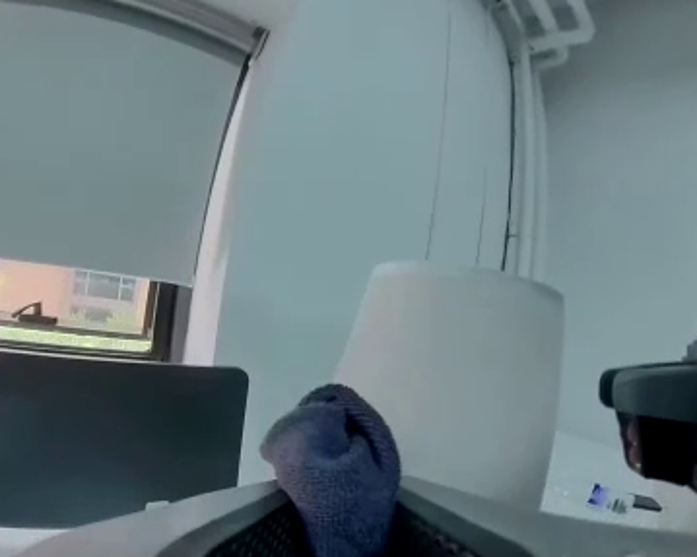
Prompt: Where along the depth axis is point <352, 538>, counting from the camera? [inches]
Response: From the lens, point <352, 538> is about 2.7 inches away.

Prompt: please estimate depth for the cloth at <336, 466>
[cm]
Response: The z-distance from the camera to the cloth at <336, 466> is 7.2 centimetres.

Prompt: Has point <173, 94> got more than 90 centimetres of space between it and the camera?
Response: no

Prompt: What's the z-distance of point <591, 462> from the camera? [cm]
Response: The camera is separated from point <591, 462> by 65.4 centimetres.

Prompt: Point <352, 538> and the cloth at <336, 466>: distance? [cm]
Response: The cloth at <336, 466> lies at a distance from point <352, 538> of about 2.7 centimetres.

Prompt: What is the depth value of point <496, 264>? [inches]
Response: Measured from the camera, point <496, 264> is 42.6 inches away.

